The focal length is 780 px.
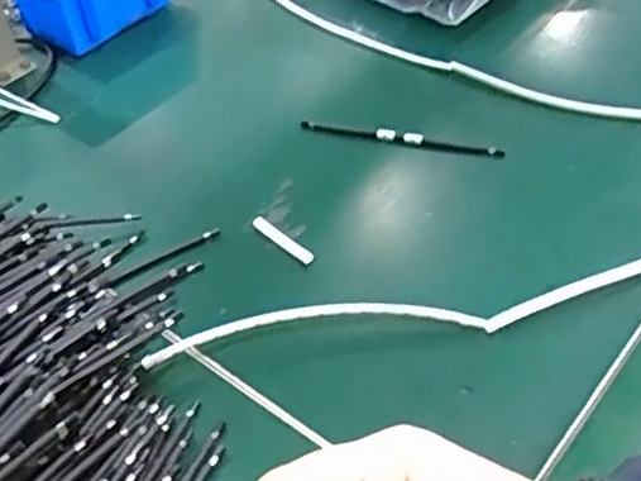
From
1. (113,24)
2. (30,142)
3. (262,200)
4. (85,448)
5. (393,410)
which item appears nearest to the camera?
(85,448)

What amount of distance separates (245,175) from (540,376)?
0.877 ft

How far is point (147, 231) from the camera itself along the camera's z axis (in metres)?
0.56

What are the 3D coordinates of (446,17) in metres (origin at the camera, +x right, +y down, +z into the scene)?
(0.113, -0.199, 0.701)

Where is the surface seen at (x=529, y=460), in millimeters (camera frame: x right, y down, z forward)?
(110, 116, 419)

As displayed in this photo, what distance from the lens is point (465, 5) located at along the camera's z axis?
702 mm

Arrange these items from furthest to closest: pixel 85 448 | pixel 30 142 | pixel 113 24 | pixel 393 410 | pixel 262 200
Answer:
1. pixel 113 24
2. pixel 30 142
3. pixel 262 200
4. pixel 393 410
5. pixel 85 448

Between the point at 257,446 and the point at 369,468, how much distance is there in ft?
0.72

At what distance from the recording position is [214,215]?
0.56 m

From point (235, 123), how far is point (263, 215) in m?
0.12

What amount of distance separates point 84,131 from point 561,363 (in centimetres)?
42.8

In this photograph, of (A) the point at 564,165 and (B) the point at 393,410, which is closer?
(B) the point at 393,410

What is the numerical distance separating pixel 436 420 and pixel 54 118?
0.43 m

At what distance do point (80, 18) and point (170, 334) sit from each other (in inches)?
14.15

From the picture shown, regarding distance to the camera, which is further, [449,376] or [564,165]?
[564,165]

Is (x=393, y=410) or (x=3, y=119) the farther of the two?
(x=3, y=119)

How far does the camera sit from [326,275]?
52.1cm

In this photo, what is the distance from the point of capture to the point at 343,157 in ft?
1.98

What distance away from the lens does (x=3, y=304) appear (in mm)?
410

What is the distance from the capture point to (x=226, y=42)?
0.72 meters

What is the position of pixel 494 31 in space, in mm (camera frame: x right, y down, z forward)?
(162, -195, 732)

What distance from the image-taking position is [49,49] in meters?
0.74

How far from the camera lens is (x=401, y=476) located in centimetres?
22.3
